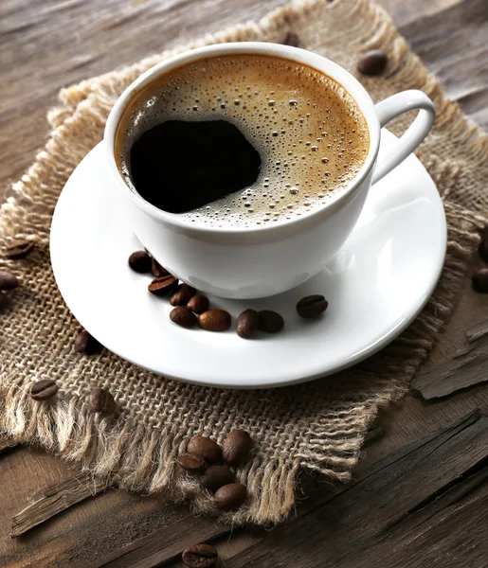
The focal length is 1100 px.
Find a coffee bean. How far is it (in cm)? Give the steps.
Pixel: (236, 447)
Endpoints: (229, 465), (244, 430)
Apparent size = √((244 - 229)² + (465 - 430)²) = 38 px
True size ≈ 1.3 cm
Distance = focal length · true size / apparent size = 1100 · 1.3 / 38 = 37.6 cm
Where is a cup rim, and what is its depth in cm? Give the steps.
Pixel: (264, 51)
Endpoints: (103, 138), (378, 123)
Apparent size = √((378 - 103)² + (138 - 123)²) = 275 px
True size ≈ 9.9 cm
Distance = focal length · true size / apparent size = 1100 · 9.9 / 275 = 39.6 cm
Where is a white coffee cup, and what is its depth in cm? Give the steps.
Pixel: (280, 240)
Endpoints: (155, 257), (431, 104)
Apparent size = √((431 - 155)² + (257 - 104)²) = 316 px
True size ≈ 10.7 cm
Distance = focal length · true size / apparent size = 1100 · 10.7 / 316 = 37.2 cm
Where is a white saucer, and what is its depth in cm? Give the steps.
Pixel: (264, 361)
Endpoints: (60, 290), (435, 281)
Apparent size = √((435 - 60)² + (290 - 281)²) = 375 px
True size ≈ 13.5 cm
Distance = focal length · true size / apparent size = 1100 · 13.5 / 375 = 39.6 cm
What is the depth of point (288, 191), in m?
0.39
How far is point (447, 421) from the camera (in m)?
0.38
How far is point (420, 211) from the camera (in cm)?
41.4
